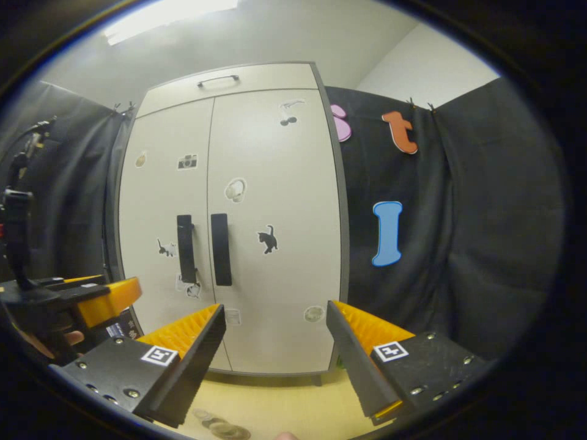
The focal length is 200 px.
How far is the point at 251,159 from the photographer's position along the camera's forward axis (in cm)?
36.4

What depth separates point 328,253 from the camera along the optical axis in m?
0.360

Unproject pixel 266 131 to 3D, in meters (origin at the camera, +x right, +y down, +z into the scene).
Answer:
(-0.051, -0.209, 0.366)

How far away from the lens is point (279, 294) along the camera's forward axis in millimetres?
359

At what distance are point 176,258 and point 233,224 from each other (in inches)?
5.94

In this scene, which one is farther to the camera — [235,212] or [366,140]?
[366,140]

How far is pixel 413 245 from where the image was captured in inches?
30.25

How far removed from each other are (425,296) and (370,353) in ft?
3.392

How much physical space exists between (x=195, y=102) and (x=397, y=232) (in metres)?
0.894

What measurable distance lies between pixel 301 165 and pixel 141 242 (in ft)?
1.304

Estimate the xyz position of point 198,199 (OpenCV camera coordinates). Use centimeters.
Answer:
(-18.7, -4.7, 35.2)

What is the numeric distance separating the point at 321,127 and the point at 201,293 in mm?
468

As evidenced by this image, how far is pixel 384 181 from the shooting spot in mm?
764

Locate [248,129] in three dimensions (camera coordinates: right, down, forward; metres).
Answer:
(-0.090, -0.219, 0.365)

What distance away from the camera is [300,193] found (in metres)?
0.363

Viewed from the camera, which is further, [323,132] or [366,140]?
[366,140]

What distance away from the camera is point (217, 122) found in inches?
14.28

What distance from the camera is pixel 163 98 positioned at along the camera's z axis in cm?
35.2

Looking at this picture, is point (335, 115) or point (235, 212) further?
point (335, 115)

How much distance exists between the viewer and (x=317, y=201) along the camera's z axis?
0.363m

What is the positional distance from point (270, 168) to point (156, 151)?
282mm
